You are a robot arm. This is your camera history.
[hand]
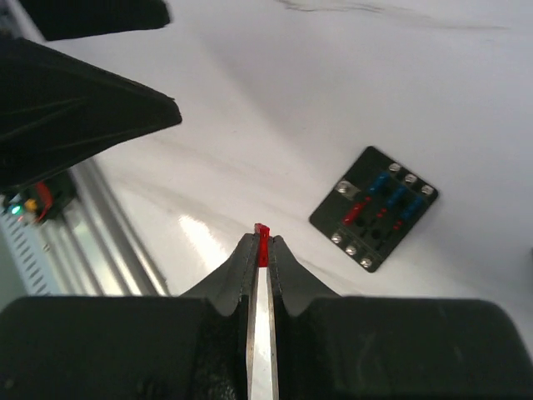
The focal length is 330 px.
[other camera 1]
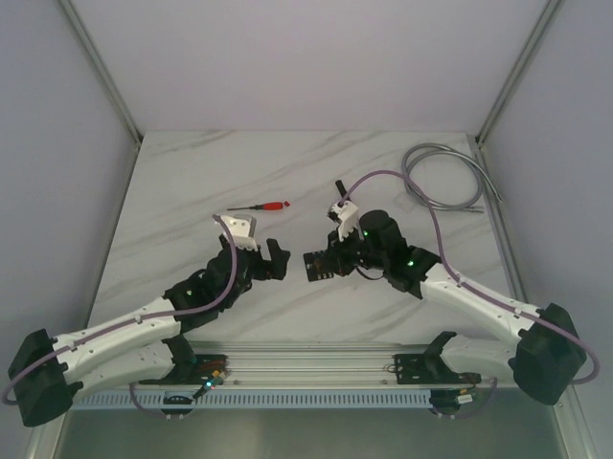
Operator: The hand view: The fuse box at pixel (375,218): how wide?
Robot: 7.0 cm.
